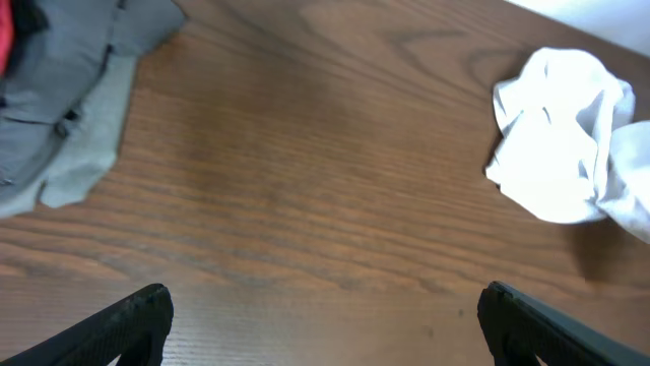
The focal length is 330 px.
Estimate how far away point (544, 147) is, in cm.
36.4
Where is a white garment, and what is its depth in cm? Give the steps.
Location: (570, 166)
Opposite edges: (565, 223), (584, 52)
Span in pixels = sqrt((584 - 565)^2 + (223 - 52)^2) = 172 px
Actual span ≈ 19.6 cm
Depth = focal length * actual span / span in pixels = 330 * 19.6 / 172 = 37.6 cm
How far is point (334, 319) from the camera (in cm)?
27.8
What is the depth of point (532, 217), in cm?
36.8
